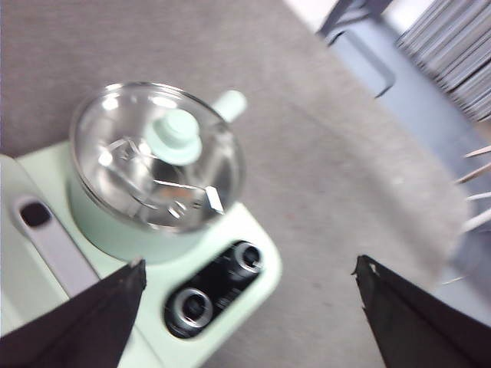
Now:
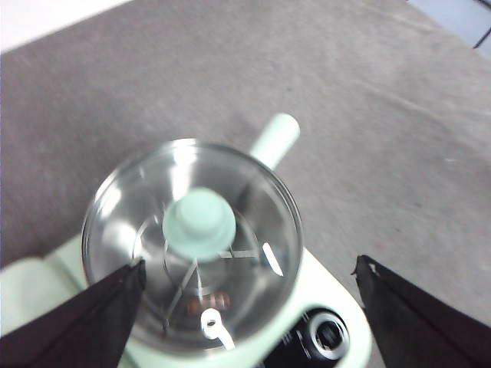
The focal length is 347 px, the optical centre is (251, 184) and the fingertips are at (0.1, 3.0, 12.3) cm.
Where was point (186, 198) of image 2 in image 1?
[172, 112]
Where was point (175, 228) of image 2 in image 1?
[155, 136]
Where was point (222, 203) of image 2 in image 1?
[196, 126]
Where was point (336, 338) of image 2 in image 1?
[256, 258]
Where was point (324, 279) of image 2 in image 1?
[249, 223]
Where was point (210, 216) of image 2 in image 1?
[188, 130]
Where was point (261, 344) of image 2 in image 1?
[197, 261]
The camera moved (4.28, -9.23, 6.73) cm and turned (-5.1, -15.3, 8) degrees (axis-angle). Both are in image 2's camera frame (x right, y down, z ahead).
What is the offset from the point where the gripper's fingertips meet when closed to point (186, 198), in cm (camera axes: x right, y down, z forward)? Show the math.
Same point in image 1: (172, 112)
Lens distortion: small
Without the rotation = (172, 112) rotated by (5.1, 15.3, -8) degrees = (254, 87)
Shift in y = 87 - 198 = -111 px
Pixels from centre = 87 - 184 = -97 px
Depth = (focal length · move down - pixels from centre · move ahead) / shift = (347 · (-9.23) - (-97) · 6.73) / (-111) = (-3202.81 - (-652.81)) / (-111) = -2550 / (-111) = 23.0 cm
Right of the camera = (x - centre x) · depth / focal length = (186 - 251) · 23.0 / 347 = -4.3 cm
Down from the camera = (y - centre y) · depth / focal length = (198 - 184) · 23.0 / 347 = 0.9 cm
Offset = (right, down, depth) - fingertips = (-4.3, 0.9, 23.0) - (0.1, 3.0, 12.3) = (-4.4, -2.1, 10.7) cm
Between the fingers? no
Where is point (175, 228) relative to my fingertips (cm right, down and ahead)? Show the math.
Same point in image 1: (155, 136)
Lens distortion: small
Without the rotation = (155, 136) rotated by (5.1, 15.3, -8) degrees = (241, 114)
Shift in y = 114 - 228 = -114 px
Pixels from centre = 114 - 184 = -70 px
Depth = (focal length · move down - pixels from centre · move ahead) / shift = (347 · (-9.23) - (-70) · 6.73) / (-114) = (-3202.81 - (-471.1)) / (-114) = -2731.71 / (-114) = 24.0 cm
Right of the camera = (x - centre x) · depth / focal length = (175 - 251) · 24.0 / 347 = -5.3 cm
Down from the camera = (y - centre y) · depth / focal length = (228 - 184) · 24.0 / 347 = 3.0 cm
Offset = (right, down, depth) - fingertips = (-5.3, 3.0, 24.0) - (0.1, 3.0, 12.3) = (-5.4, 0.0, 11.7) cm
Between the fingers? no
